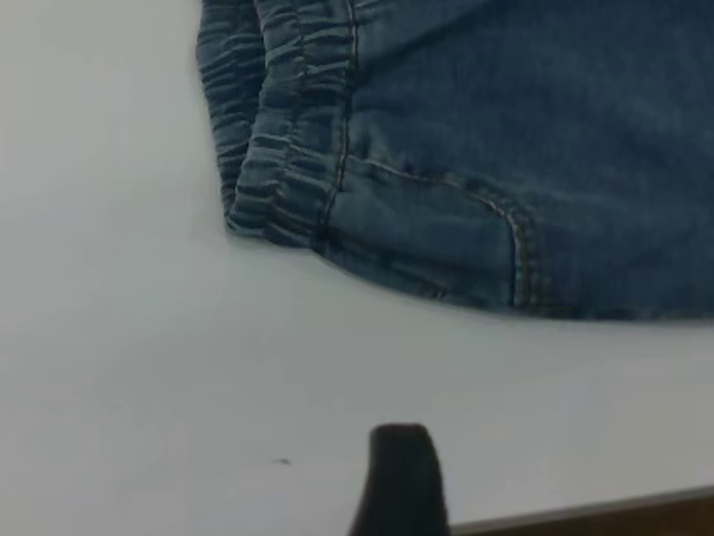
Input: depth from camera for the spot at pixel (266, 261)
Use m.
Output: 0.442
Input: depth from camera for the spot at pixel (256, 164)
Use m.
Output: 0.438
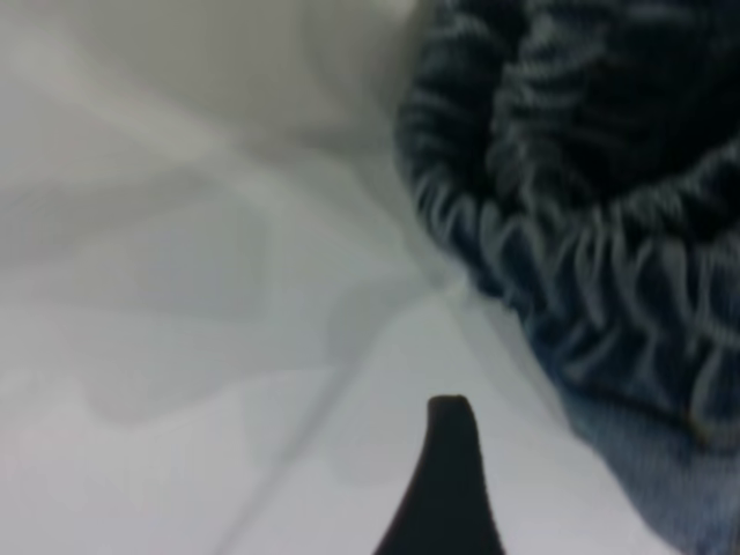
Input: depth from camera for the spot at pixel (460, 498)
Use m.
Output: 0.092
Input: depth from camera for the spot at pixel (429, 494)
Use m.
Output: 0.093
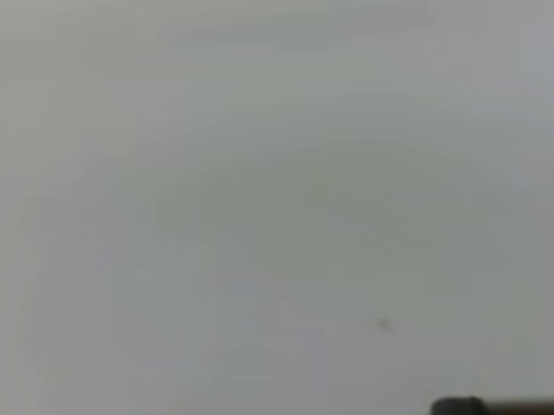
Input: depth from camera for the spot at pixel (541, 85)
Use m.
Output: 0.416
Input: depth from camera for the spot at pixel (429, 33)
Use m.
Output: 0.432
